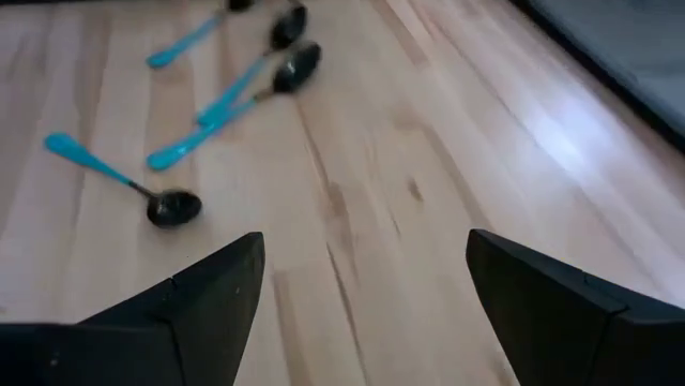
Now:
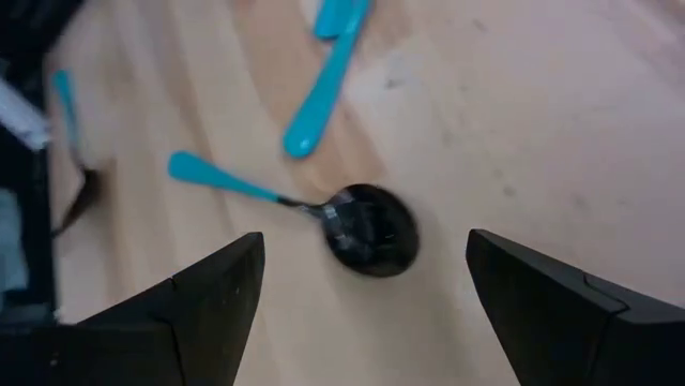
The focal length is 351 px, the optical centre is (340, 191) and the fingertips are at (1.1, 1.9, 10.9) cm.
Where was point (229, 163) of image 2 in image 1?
[102, 155]
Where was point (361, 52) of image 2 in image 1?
[215, 137]
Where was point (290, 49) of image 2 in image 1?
[178, 118]
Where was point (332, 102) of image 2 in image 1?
[186, 152]
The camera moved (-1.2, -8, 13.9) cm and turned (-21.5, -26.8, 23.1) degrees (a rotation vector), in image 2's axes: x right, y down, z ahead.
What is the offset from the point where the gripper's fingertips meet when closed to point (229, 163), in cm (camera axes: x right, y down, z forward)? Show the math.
In image 1: (102, 155)
Lens distortion: small
Corrected for the turn = (102, 155) rotated by (21.5, 26.8, -23.1) degrees = (265, 90)
Parallax in y = 90 - 163 = -73 px
Pixels from centre = 90 - 191 = -101 px
Depth = (focal length * move down - pixels from centre * move ahead) / parallax = (351 * (-8) - (-101) * 13.9) / (-73) = (-2808 - (-1403.9)) / (-73) = -1404.1 / (-73) = 19.2 cm
Right of the camera = (x - centre x) * depth / focal length = (229 - 340) * 19.2 / 351 = -6.1 cm
Down from the camera = (y - centre y) * depth / focal length = (163 - 191) * 19.2 / 351 = -1.5 cm
Offset = (right, down, depth) - fingertips = (-6.1, -1.5, 19.2) - (1.1, 1.9, 10.9) = (-7.2, -3.4, 8.3) cm
Between the fingers? no
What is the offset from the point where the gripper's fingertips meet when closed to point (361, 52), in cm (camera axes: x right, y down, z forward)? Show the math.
In image 1: (215, 137)
Lens distortion: small
Corrected for the turn = (215, 137) rotated by (21.5, 26.8, -23.1) degrees = (338, 23)
Parallax in y = 23 - 52 = -29 px
Pixels from centre = 23 - 191 = -168 px
Depth = (focal length * move down - pixels from centre * move ahead) / parallax = (351 * (-8) - (-168) * 13.9) / (-29) = (-2808 - (-2335.2)) / (-29) = -472.8 / (-29) = 16.3 cm
Right of the camera = (x - centre x) * depth / focal length = (361 - 340) * 16.3 / 351 = 1.0 cm
Down from the camera = (y - centre y) * depth / focal length = (52 - 191) * 16.3 / 351 = -6.5 cm
Offset = (right, down, depth) - fingertips = (1.0, -6.5, 16.3) - (1.1, 1.9, 10.9) = (-0.1, -8.4, 5.4) cm
Between the fingers? no
